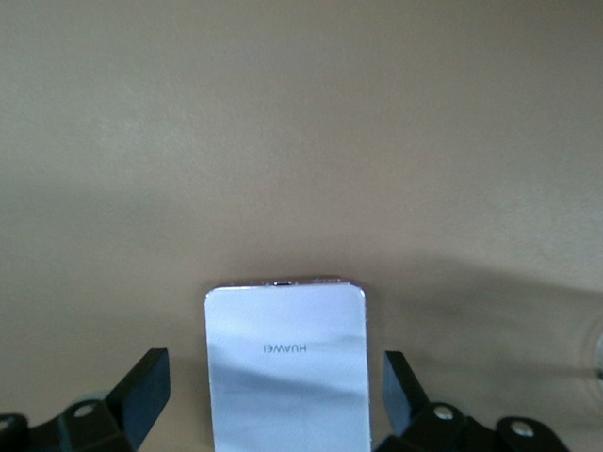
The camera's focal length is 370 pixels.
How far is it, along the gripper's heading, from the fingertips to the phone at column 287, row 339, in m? Approximately 0.009 m.
